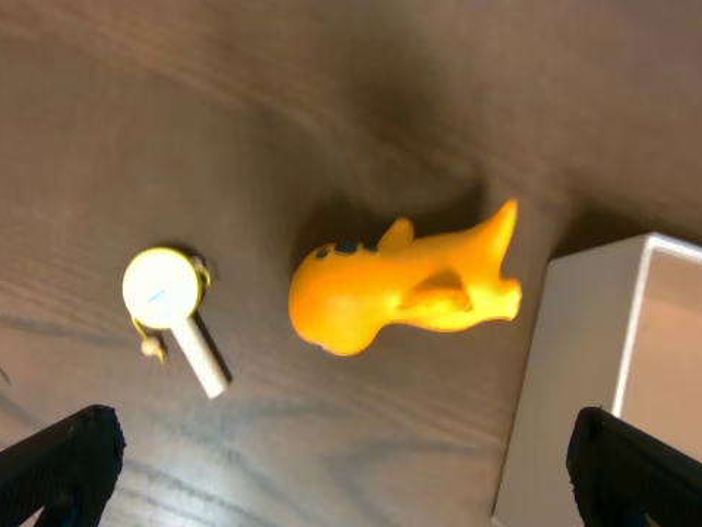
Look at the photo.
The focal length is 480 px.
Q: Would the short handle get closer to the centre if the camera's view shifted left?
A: yes
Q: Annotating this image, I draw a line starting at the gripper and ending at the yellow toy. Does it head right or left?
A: right
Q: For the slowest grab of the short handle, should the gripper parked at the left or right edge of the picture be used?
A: right
